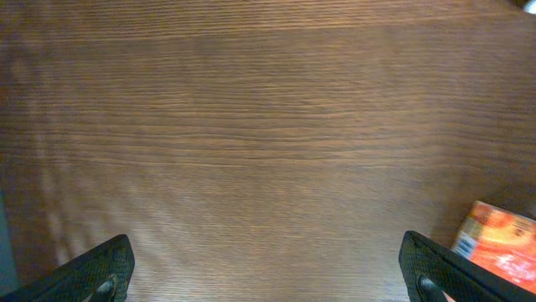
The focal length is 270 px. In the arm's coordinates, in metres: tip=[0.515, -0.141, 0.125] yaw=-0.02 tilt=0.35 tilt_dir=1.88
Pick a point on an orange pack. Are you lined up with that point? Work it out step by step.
Orange pack: pixel (496, 240)
Spot straight below the gripper: (285, 172)
Error right in the image ≈ 0.148 m
Error up in the image ≈ -0.037 m
Image right, in the arm's axes = (cos(yaw), sin(yaw)) = (cos(-0.02), sin(-0.02)) = (1.000, -0.020)
Image up, in the arm's axes = (-sin(yaw), cos(yaw)) = (0.020, 1.000)
Move = error right × image right + error up × image up = 0.148 × (1.000, -0.020) + (-0.037) × (0.020, 1.000) = (0.147, -0.040) m
Target = tip + move = (0.515, -0.141) + (0.147, -0.040) = (0.662, -0.181) m
Distance to move = √(0.147² + (-0.040)²) = 0.152 m
Lined up (within 0.02 m)? 0.152 ≥ 0.02, so no
